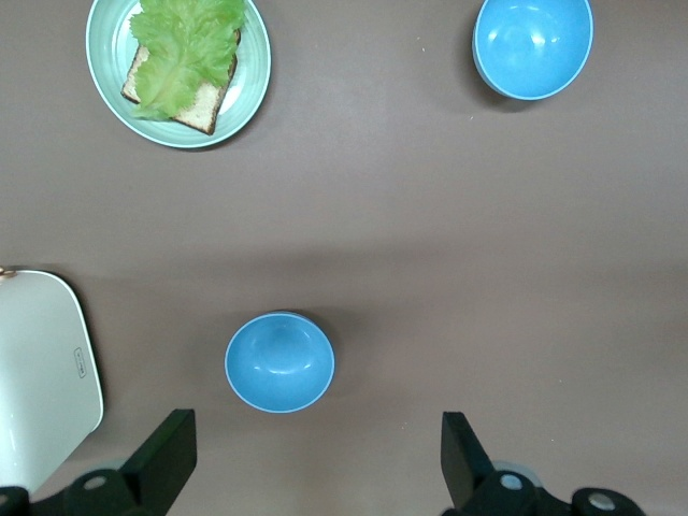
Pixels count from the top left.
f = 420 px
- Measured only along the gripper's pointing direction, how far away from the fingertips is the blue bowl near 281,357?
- 15.3in
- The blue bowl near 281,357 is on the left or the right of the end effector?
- Left
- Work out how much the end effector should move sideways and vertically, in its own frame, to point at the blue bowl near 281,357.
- 3.1in left; 3.9in down
